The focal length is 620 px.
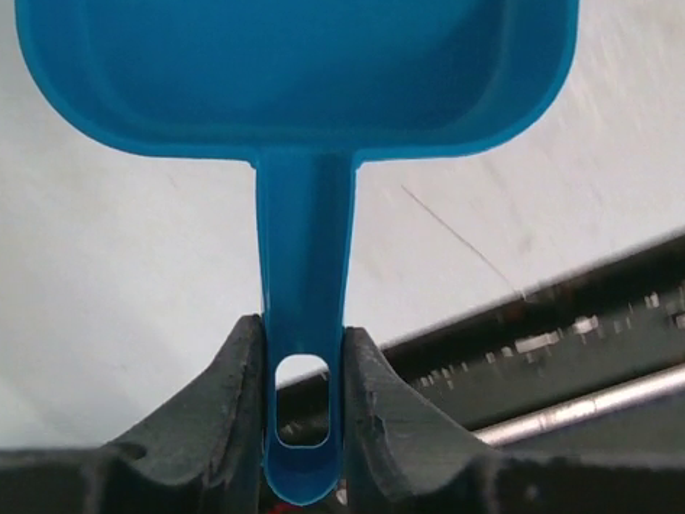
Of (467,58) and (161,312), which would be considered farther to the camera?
(161,312)

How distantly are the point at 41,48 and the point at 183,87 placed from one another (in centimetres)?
2.9

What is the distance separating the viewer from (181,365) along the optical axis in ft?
1.035

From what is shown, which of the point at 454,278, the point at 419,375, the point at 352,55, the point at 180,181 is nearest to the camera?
the point at 352,55

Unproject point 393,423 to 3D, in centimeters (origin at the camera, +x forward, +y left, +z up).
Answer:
(8.4, -0.7, -2.2)

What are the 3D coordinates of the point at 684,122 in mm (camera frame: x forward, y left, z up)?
(245, -132, 52)

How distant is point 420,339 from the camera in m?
0.304

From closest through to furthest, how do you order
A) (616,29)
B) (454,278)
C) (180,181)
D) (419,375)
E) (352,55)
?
(352,55)
(616,29)
(180,181)
(454,278)
(419,375)

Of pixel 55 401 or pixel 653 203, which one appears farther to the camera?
pixel 55 401

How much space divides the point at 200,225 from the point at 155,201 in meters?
0.022

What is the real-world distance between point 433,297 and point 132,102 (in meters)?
0.188

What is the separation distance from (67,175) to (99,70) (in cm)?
14.7

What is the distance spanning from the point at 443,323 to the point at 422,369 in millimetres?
29

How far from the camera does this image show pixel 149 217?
0.271 meters

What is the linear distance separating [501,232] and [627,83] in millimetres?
75

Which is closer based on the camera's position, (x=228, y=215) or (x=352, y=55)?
(x=352, y=55)

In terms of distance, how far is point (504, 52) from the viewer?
13.4cm

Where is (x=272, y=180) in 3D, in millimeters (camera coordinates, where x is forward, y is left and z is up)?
(125, 14, 15)

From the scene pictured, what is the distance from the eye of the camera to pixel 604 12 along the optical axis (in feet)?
0.737

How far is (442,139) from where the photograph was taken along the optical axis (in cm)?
12.6

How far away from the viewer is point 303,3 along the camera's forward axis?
13.0 centimetres

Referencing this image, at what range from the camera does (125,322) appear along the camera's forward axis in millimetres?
302

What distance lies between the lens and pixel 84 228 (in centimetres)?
27.4
